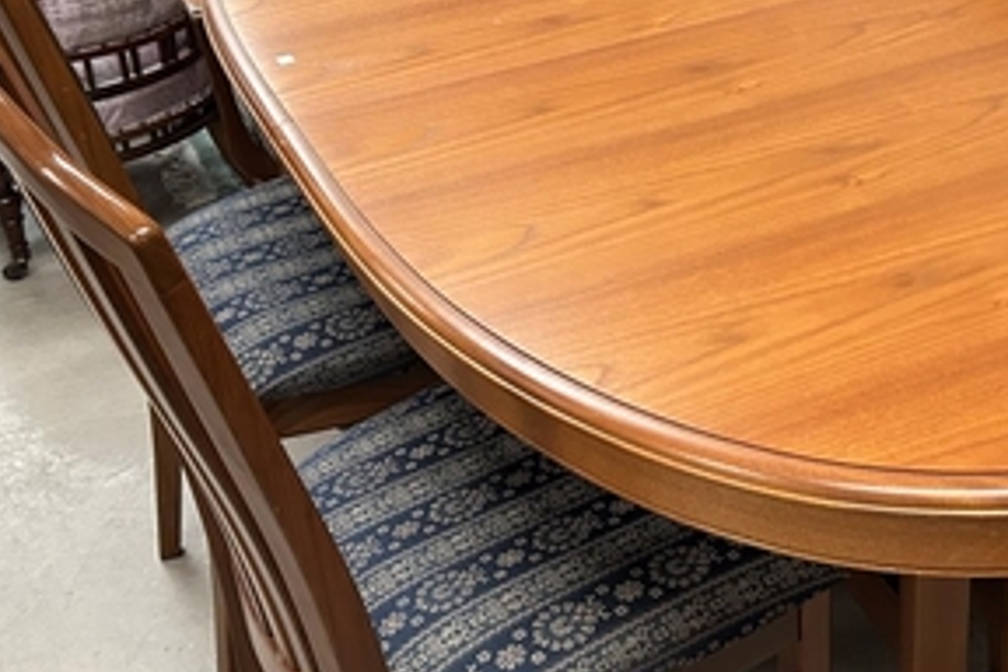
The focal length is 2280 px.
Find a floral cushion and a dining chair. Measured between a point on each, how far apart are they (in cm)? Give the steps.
Floral cushion: at (526, 575), depth ≈ 199.9 cm
Dining chair: at (432, 582), depth ≈ 199.0 cm
Offset across the image ≈ 8.2 cm
Depth offset = 199.9 − 199.0 = 0.9 cm
Distance = √(offset across the image² + depth offset²) = √(8.2² + 0.9²) = 8.2 cm
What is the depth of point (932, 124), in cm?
210.8
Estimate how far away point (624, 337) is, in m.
1.860
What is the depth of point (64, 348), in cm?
303.2
